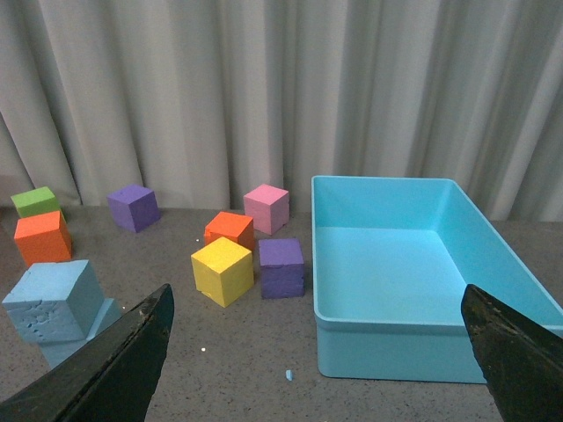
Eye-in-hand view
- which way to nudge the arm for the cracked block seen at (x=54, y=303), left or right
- Left, no doubt.
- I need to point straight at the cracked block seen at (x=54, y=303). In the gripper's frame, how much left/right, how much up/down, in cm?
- The gripper should go 22.0 cm to the left and 16.3 cm down.
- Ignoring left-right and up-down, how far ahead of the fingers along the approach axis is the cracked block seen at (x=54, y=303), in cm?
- Roughly 16.1 cm ahead of the tips.
